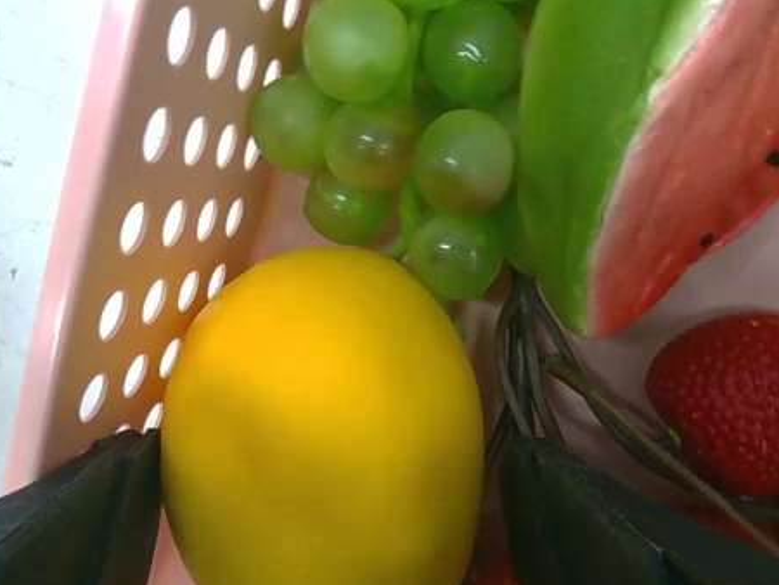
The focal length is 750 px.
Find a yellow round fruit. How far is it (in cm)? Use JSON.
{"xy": [322, 417], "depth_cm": 11.9}
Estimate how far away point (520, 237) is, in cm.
13.5
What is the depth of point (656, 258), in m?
0.123
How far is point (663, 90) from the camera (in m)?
0.105
